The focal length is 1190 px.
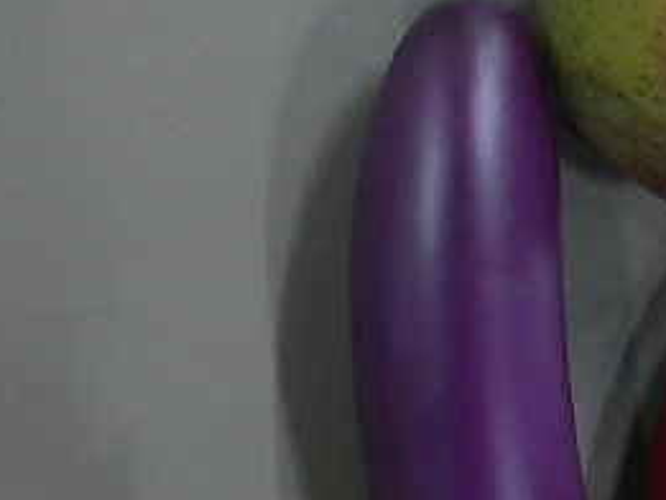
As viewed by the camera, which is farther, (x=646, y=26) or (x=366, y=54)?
(x=366, y=54)

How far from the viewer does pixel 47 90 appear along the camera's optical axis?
0.239 meters

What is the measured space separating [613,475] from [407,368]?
0.073 m

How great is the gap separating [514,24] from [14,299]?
11.3cm

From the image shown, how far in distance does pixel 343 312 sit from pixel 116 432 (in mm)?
55

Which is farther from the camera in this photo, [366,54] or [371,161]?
[366,54]

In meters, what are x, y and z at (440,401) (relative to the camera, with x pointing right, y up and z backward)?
(0.020, -0.029, -0.224)

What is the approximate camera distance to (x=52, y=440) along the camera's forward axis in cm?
23.4

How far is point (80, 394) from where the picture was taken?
23.7 centimetres

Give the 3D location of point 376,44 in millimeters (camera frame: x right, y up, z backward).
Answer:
(9, 44, -262)

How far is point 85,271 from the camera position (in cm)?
23.9

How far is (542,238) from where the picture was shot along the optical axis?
9.17 inches

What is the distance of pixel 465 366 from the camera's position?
0.224m

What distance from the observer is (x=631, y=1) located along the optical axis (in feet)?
0.731

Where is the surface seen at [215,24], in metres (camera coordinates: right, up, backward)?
(-0.025, 0.047, -0.251)

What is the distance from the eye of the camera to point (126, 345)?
240 millimetres

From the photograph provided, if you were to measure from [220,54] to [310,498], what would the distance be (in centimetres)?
9.6

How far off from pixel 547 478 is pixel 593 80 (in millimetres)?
77

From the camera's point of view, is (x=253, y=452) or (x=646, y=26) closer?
(x=646, y=26)

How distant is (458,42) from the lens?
0.769 ft

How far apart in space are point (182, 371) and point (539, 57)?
96 millimetres
